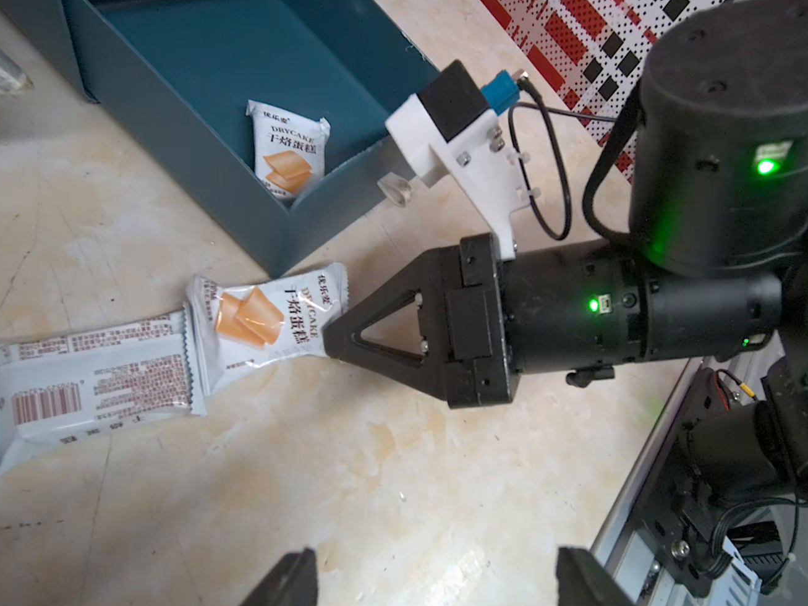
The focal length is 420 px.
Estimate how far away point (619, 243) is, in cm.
18.1
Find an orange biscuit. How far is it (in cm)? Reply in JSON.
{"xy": [261, 315], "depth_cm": 22.5}
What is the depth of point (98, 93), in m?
0.23
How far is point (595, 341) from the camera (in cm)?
18.0
